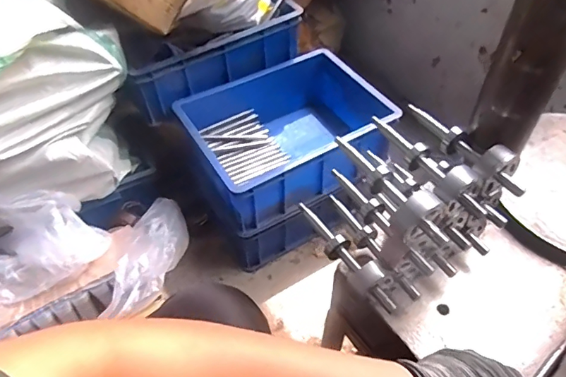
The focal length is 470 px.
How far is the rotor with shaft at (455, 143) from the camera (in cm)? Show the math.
Endpoints: (408, 104), (524, 192)
Real size ≈ 15.4 cm
Size in pixels = √((524 − 408)² + (192 − 104)²) = 146 px
Depth = focal length × real size / size in pixels = 470 × 15.4 / 146 = 49.6 cm
